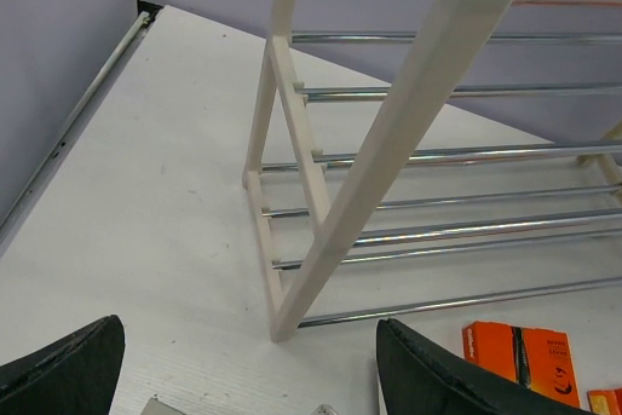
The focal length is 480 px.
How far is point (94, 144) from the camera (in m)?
0.512
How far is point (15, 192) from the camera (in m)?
0.507
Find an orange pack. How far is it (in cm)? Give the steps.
Location: (531, 357)
Edges: (465, 327), (573, 372)
Apparent span = √((573 − 465)² + (372 − 327)²) = 117 px
Actual span ≈ 10.8 cm
Depth = focal length × actual span / apparent span = 480 × 10.8 / 117 = 44.3 cm
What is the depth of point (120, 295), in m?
0.446
